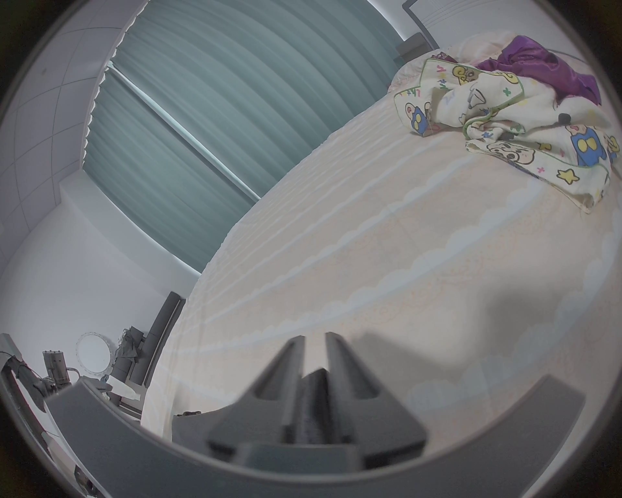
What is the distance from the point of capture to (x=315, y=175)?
1.554ft

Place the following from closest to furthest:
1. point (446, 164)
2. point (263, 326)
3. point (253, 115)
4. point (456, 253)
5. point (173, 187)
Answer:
1. point (456, 253)
2. point (446, 164)
3. point (263, 326)
4. point (253, 115)
5. point (173, 187)

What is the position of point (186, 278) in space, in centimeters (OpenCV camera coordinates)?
(-170.8, 39.8, 196.9)

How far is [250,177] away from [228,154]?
0.28 metres

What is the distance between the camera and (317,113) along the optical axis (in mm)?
1037

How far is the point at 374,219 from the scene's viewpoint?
0.565ft

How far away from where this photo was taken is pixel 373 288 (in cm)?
12.4

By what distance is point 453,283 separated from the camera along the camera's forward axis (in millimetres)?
82

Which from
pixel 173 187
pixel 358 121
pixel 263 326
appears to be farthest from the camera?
pixel 173 187

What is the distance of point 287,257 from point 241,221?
0.98 metres

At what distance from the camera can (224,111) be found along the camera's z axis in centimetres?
98.5

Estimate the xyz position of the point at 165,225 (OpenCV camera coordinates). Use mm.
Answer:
(-1776, -294, 1644)

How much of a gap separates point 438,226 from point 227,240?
43.65 inches

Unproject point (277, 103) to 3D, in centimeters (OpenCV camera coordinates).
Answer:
(-24.0, -106.8, 98.0)

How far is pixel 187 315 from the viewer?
581mm

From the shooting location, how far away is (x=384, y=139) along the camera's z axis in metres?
0.29

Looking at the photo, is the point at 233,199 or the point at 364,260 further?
the point at 233,199

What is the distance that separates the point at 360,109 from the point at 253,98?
802mm

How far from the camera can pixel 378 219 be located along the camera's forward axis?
167 millimetres

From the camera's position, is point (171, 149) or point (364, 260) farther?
point (171, 149)

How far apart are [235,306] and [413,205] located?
1.027 feet

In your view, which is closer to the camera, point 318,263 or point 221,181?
point 318,263
